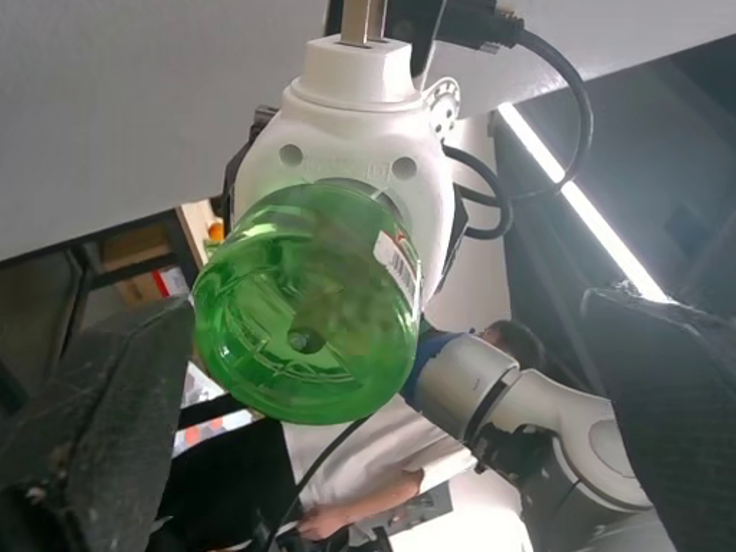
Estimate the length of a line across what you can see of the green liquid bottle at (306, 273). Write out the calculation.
Actual size ≈ 5.1 cm
Edge pixels: (306, 184), (306, 423)
Size in pixels = 423 - 184 = 239 px
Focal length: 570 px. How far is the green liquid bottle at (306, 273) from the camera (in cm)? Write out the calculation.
Distance from the camera = focal length · actual size / size in pixels = 570 · 5.1 / 239 = 12.2 cm
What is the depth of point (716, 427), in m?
0.07
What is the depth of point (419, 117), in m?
0.14
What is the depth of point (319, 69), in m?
0.13
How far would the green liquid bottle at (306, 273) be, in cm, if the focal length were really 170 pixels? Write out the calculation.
Distance from the camera = focal length · actual size / size in pixels = 170 · 5.1 / 239 = 3.6 cm
